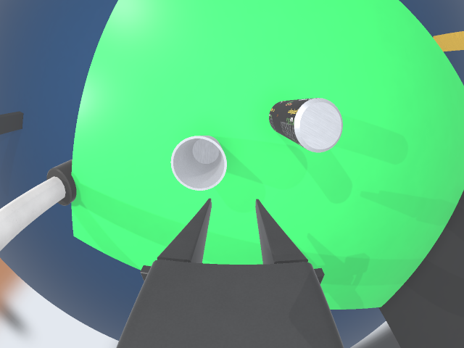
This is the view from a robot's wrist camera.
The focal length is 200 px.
With a tolerance of 3 cm, is the gripper pointed at the cup? Return a boolean.

false

How far must you still advance to be level with the spot at (220, 250)? (in cm) No need to be exact. Digits only.

15

How much must you move, and which ways, to put your fingers on the can? (in cm) No need to be exact. Digits only. Count right and up and forward as positive.

(7, 7, 1)

The spot at (219, 46) and the spot at (332, 244), which one is more close to the robot fingers?

spot at (219, 46)

How far should I advance the hand so its fingertips are level with the cup? (in cm) No need to be exact. Digits only.

14

wrist cam: the spot at (220, 250) above or below the jaws' center line, how far
(in cm) No need to be exact. Digits only. Positive means up.

-19

